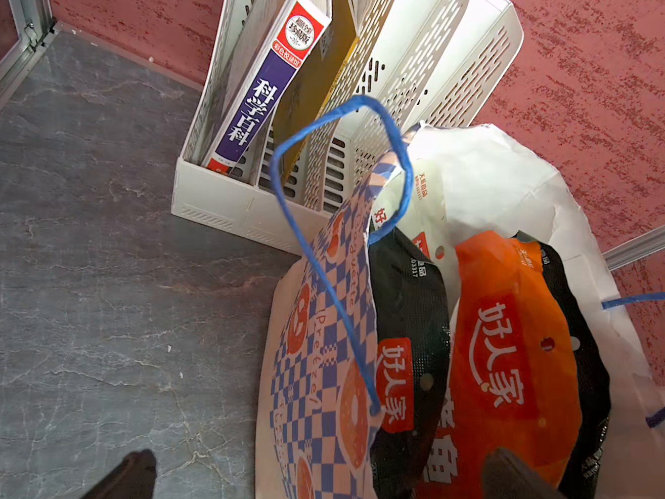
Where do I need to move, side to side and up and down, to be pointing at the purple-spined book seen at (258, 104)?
Left 5.9 cm, up 7.6 cm.
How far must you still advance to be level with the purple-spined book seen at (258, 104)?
Around 29.7 cm.
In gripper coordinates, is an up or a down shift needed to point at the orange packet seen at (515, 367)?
Down.
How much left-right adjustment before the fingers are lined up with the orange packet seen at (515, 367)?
Right 12.6 cm.
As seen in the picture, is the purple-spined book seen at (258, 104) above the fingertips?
Yes.
